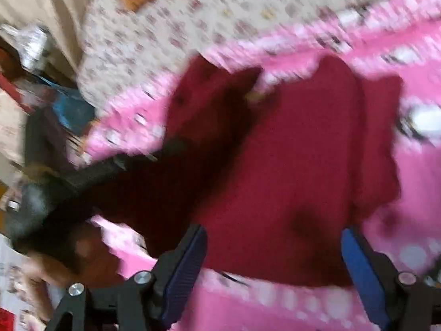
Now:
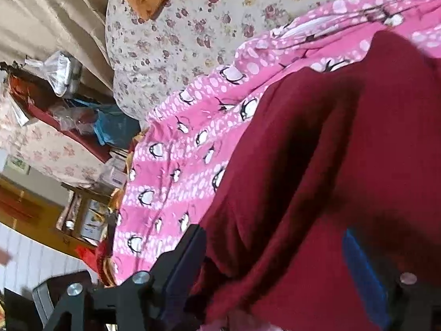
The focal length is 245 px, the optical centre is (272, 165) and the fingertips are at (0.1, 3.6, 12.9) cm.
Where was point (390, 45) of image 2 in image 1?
[329, 66]
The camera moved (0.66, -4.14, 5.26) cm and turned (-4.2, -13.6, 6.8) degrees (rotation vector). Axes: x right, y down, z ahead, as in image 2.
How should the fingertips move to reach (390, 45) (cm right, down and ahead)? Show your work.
Same point in image 1: (329, 66)
Lens distortion: too large to triangulate
Estimated depth ≈ 17.9 cm
Right of the camera ≈ 10.4 cm
Down from the camera ≈ -10.6 cm
From the fingertips = (right, down, depth) - fingertips = (10.4, -10.6, 17.9) - (0.1, 3.6, 12.9) = (10.3, -14.2, 5.0) cm
Would the fingertips close on that exact spot? no
